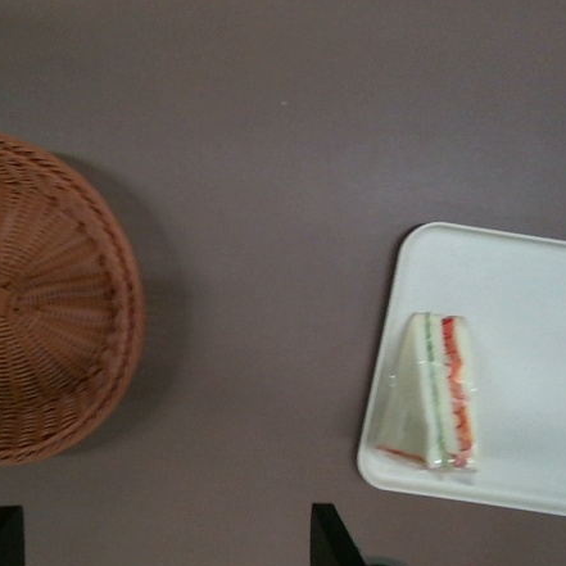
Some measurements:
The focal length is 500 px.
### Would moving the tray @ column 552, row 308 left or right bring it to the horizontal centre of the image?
left

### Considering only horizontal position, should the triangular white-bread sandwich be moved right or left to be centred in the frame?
left

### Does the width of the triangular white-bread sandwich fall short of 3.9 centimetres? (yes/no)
no

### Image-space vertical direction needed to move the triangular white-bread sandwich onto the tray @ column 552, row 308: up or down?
up

